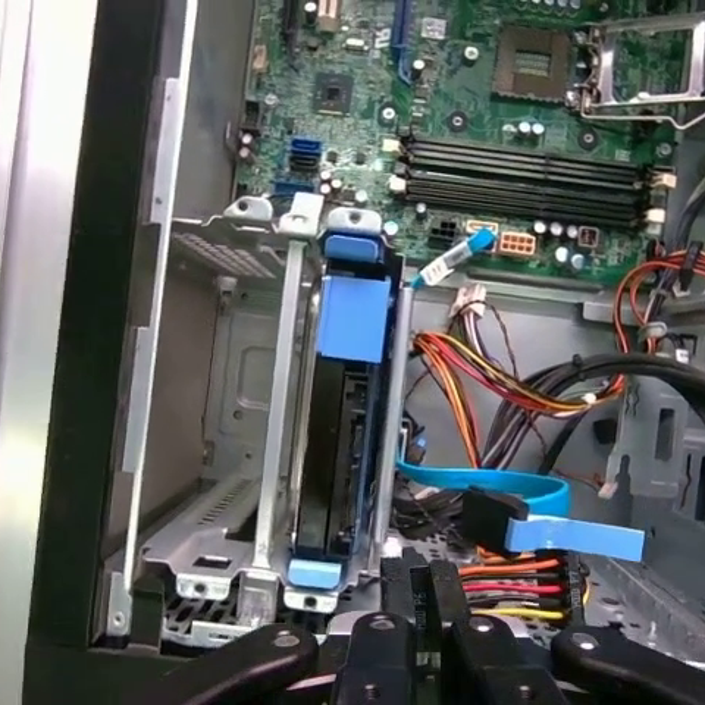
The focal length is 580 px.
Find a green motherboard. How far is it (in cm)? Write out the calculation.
Location: (498, 90)
Edge pixels: (243, 126), (674, 144)
Apparent size = √((674 − 243)² + (144 − 126)²) = 431 px
Physical size ≈ 24.5 cm
Depth = focal length × physical size ÷ apparent size = 580 × 24.5 ÷ 431 = 33.0 cm
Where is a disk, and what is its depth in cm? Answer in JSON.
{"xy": [329, 469], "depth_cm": 19.2}
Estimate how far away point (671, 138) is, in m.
0.330
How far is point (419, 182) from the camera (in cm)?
32.3
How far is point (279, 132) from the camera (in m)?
0.327
